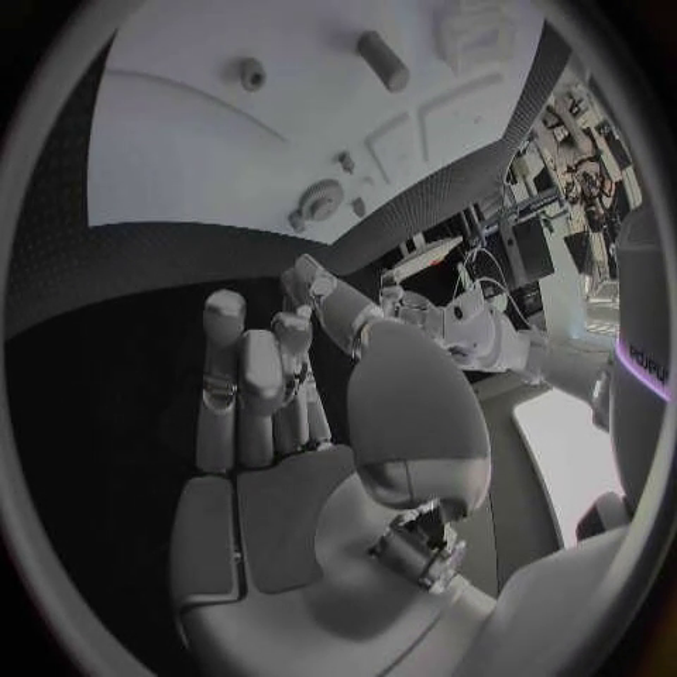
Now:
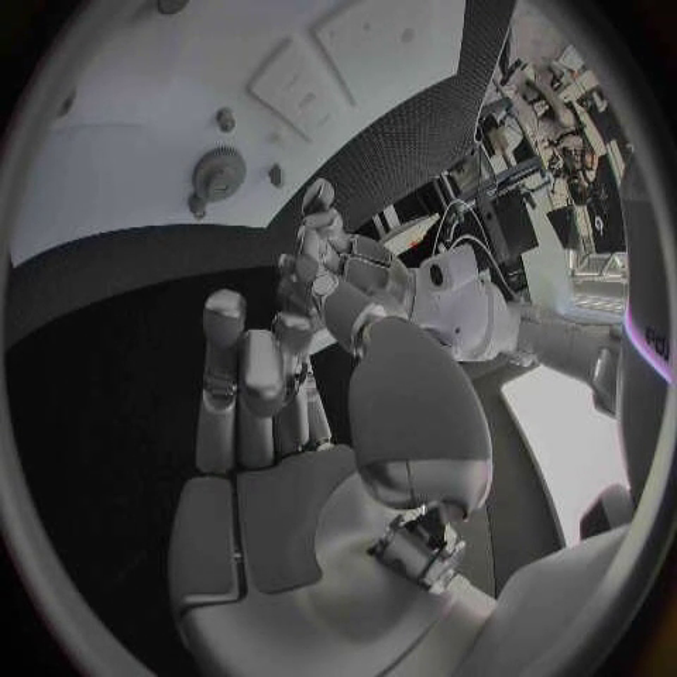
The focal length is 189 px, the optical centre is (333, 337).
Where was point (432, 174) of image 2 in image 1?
[462, 207]
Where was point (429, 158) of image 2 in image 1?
[463, 196]
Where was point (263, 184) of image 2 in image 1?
[348, 211]
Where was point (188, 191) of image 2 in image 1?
[293, 207]
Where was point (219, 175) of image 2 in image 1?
[327, 203]
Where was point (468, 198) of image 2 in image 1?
[491, 223]
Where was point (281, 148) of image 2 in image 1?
[368, 187]
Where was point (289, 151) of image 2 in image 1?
[372, 190]
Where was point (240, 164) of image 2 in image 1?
[341, 195]
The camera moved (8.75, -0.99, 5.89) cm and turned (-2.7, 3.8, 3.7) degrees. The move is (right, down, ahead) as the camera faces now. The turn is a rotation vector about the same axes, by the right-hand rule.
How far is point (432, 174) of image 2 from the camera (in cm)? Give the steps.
Same point in image 1: (462, 207)
Lens distortion: too large to triangulate
Depth by eye ≈ 44.9 cm
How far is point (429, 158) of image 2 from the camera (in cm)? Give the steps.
Same point in image 1: (463, 196)
Lens distortion: too large to triangulate
Depth by eye ≈ 35.6 cm
